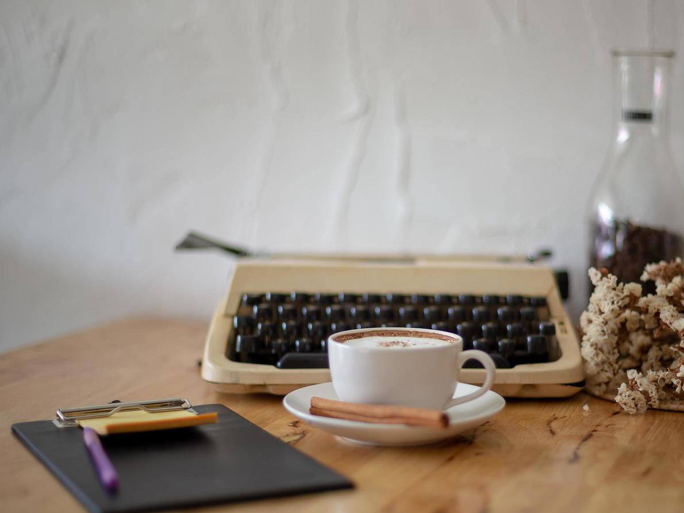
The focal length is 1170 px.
How far does the black clipboard at (x=179, y=466) sit from the vintage typewriter at (x=391, y=297)?
12.1 inches.
pixel (x=4, y=53) or the vintage typewriter nearer to camera
The vintage typewriter.
In terms of distance to the camera, which is greater: the black clipboard or the dried flower bouquet?
The dried flower bouquet.
What's the camera's distance to the typewriter keyboard?
38.7 inches.
Report the depth value at the glass bottle.
41.6 inches.
In terms of depth, which comes first from the camera: the white saucer or pixel (x=339, y=157)?
The white saucer.
